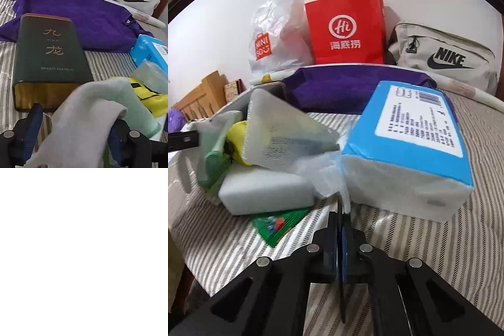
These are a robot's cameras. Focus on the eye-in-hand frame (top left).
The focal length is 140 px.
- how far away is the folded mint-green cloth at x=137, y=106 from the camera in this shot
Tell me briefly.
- Maybe 5 inches.
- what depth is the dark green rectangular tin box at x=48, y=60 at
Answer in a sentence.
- I'd say 5 inches.
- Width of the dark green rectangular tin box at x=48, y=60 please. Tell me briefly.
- Close to 3 inches.
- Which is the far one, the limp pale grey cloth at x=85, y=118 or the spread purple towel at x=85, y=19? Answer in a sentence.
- The spread purple towel lies farther out.
